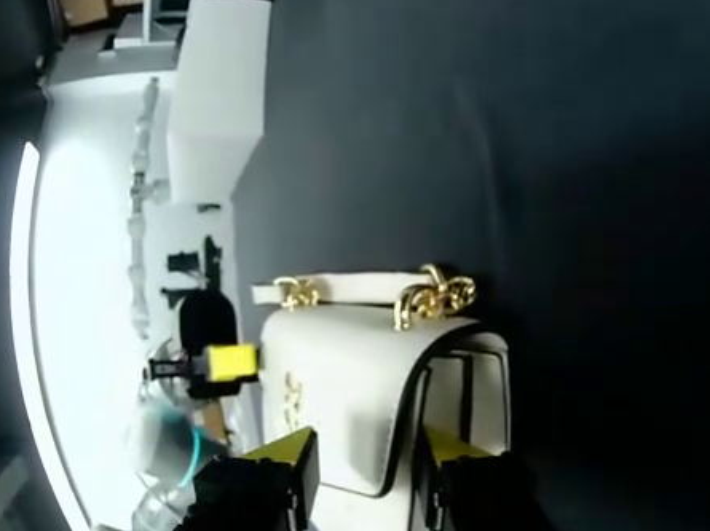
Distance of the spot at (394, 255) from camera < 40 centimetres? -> Yes
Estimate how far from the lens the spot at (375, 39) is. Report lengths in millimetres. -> 195
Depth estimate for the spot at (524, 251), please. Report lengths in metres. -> 0.113
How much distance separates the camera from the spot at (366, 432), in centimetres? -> 10.8
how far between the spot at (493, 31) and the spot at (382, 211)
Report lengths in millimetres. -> 118
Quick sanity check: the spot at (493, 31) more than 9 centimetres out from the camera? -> Yes
